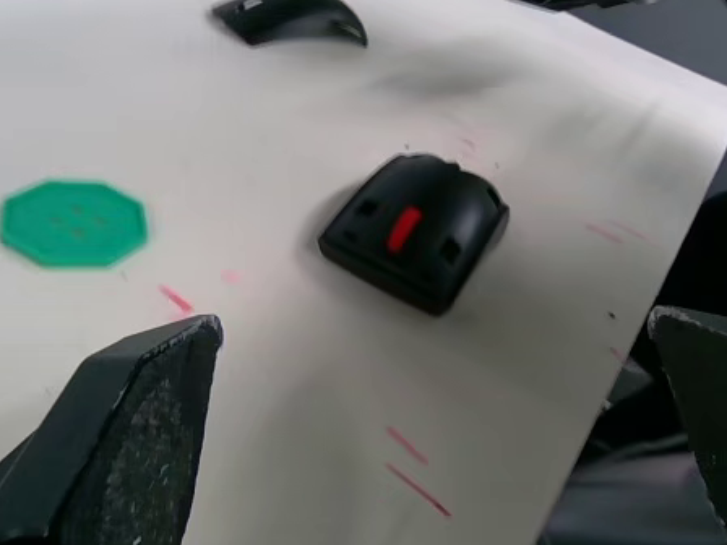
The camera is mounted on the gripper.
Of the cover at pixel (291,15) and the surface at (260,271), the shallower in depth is the surface at (260,271).
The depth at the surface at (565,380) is 23.6cm.
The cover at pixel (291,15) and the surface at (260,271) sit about 24.9cm from each other.
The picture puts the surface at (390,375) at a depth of 21.2cm.
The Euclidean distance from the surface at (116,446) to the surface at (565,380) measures 19.9cm.
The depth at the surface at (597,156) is 42.0cm.
